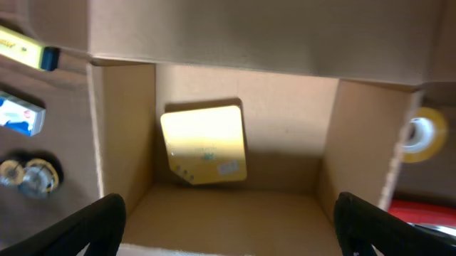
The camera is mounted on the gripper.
**Estimate depth: the yellow highlighter near x=21, y=48. Roughly is fine.**
22 cm

**sideways and vertical correction to aim the gripper at the yellow highlighter near x=21, y=48? Roughly is fine.**
left: 19 cm, then up: 5 cm

